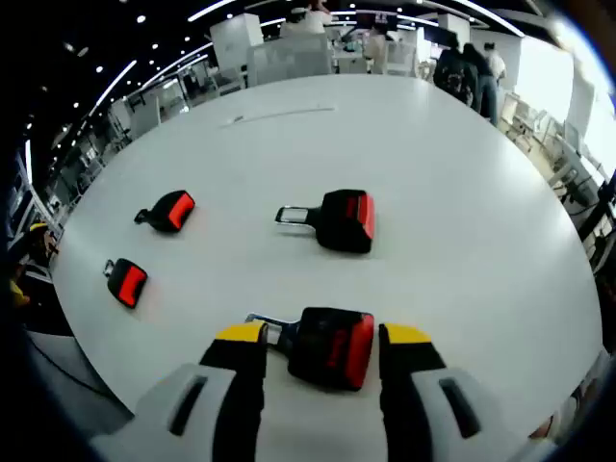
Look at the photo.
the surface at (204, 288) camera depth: 0.197 meters.
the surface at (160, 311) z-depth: 0.175 meters.
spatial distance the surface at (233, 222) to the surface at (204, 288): 0.087 meters.
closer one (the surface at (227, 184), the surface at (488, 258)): The surface at (488, 258).
